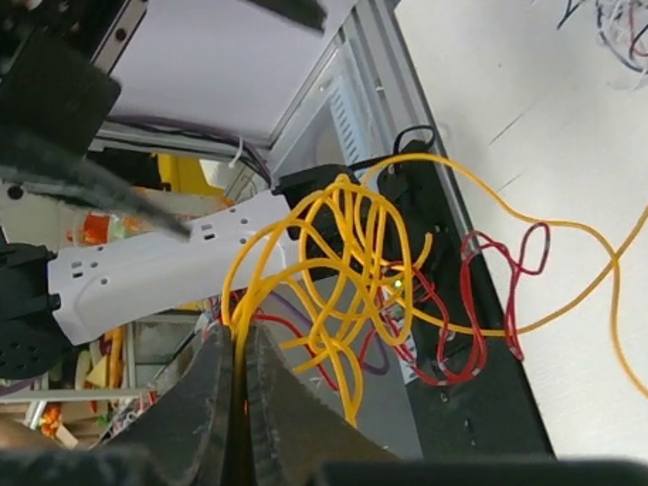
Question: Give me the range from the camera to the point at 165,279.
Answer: 18.6 in.

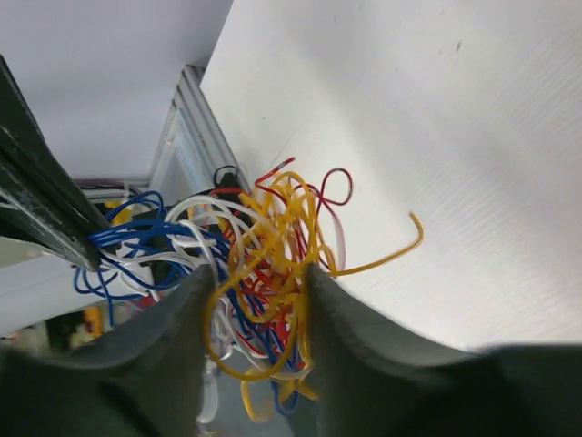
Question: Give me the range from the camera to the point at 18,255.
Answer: 32.0 in.

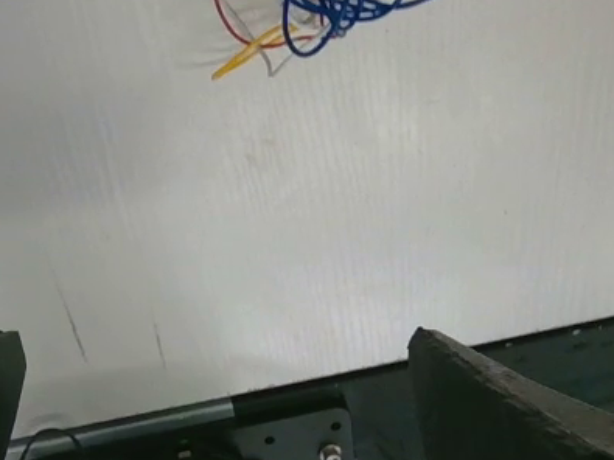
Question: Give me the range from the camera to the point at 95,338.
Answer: 13.6 in.

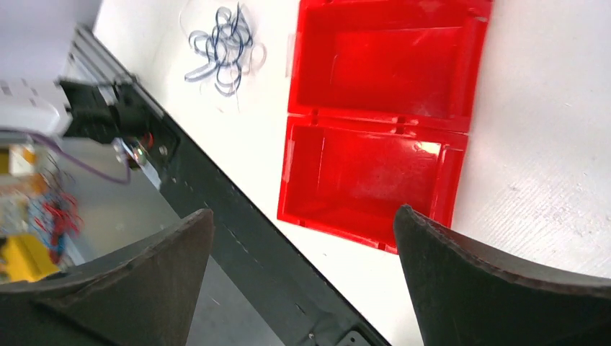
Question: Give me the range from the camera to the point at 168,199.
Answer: 22.5 in.

